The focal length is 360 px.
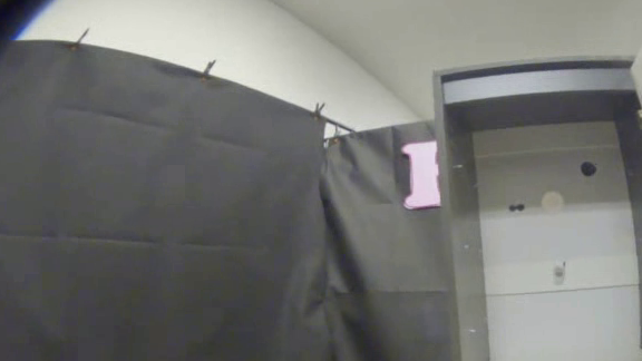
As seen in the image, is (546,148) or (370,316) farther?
(370,316)

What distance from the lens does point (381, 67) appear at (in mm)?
3213

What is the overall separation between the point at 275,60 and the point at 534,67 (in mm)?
1871

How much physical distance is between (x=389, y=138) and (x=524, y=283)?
1.04 meters

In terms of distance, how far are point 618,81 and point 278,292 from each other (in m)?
1.24

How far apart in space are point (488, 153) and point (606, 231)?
1.224 feet

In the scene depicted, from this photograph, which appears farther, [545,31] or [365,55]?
[365,55]

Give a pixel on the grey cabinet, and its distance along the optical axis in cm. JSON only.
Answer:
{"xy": [461, 309], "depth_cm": 50.4}

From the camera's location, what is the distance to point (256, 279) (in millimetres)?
1206

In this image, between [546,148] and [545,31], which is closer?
[546,148]

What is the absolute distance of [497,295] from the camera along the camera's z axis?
71.5cm

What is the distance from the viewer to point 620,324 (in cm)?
52.1

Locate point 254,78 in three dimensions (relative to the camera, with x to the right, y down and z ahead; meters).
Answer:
(-0.420, -0.673, 1.988)

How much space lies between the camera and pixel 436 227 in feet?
4.20

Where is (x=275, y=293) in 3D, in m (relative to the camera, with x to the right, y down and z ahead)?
(-0.180, 0.444, 1.231)

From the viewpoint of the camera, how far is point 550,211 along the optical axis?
0.71m

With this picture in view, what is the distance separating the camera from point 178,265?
104.0 centimetres

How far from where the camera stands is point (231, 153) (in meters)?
1.33
